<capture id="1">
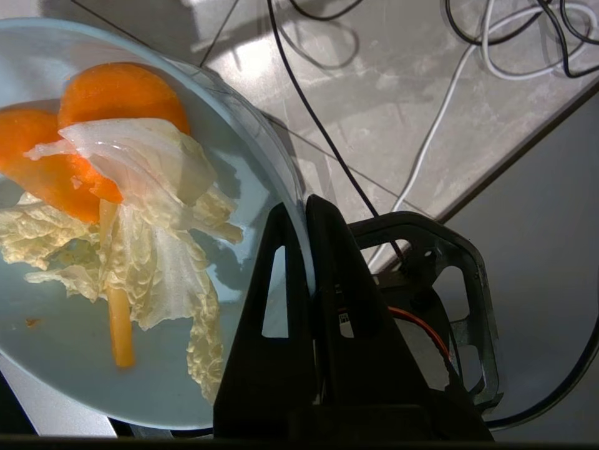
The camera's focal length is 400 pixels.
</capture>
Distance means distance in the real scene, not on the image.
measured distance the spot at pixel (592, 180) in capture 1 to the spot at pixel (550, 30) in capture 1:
23 centimetres.
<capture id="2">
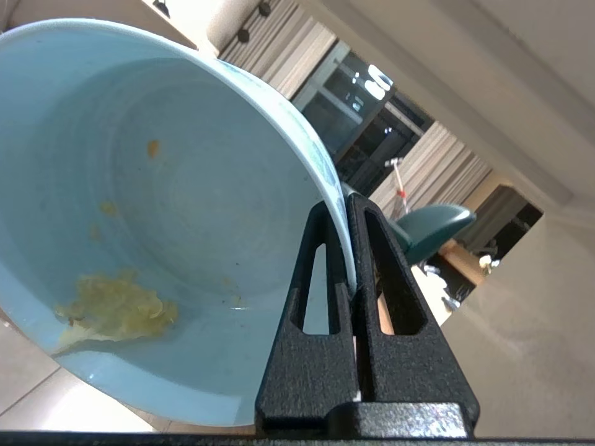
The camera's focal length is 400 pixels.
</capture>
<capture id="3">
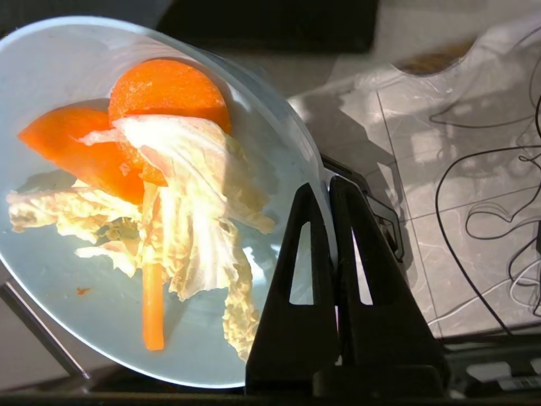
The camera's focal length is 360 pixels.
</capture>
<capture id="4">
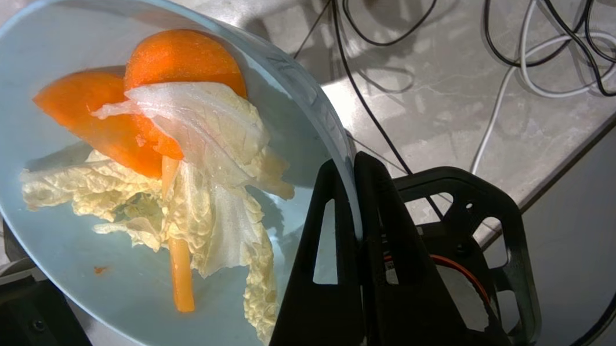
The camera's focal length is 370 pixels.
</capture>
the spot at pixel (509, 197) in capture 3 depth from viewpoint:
103 centimetres.
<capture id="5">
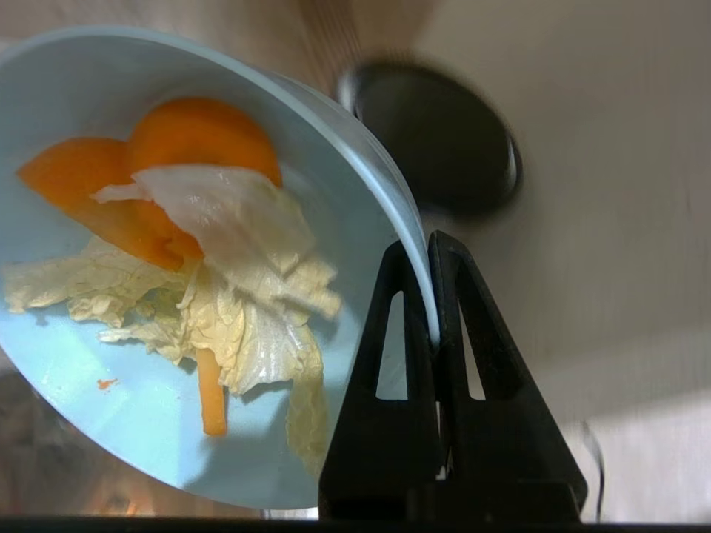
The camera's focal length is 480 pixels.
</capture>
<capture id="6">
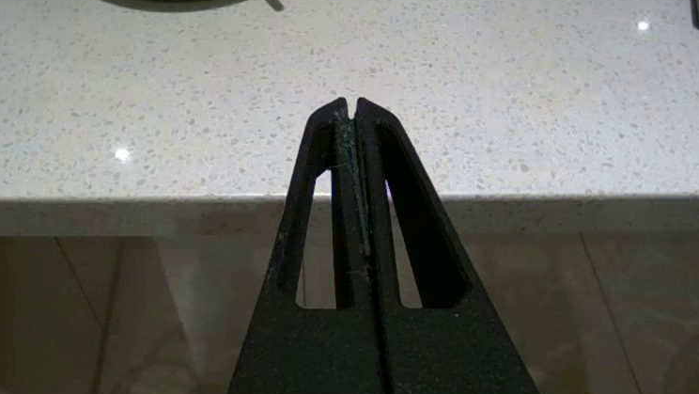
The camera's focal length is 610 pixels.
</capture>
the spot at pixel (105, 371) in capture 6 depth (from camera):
110 centimetres.
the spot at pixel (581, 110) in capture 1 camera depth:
69 centimetres.
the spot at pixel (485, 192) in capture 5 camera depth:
45 centimetres.
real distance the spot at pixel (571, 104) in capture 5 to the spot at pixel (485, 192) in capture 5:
15 centimetres.
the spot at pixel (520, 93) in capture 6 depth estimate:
38 centimetres.
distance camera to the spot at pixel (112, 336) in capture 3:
19 centimetres.
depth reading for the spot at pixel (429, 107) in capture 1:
68 centimetres.
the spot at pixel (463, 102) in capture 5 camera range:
50 centimetres.
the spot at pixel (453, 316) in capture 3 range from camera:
127 centimetres.
